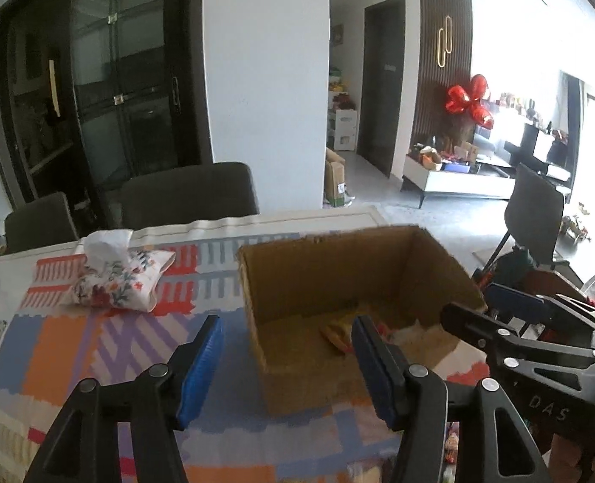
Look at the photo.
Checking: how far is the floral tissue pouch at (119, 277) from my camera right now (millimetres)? 352
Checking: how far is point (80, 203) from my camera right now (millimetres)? 1739
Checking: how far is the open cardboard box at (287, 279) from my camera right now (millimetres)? 312
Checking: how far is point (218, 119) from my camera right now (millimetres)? 1120
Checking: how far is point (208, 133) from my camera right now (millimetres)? 1150
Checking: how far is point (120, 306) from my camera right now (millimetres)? 349
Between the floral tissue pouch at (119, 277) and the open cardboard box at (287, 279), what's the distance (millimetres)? 281
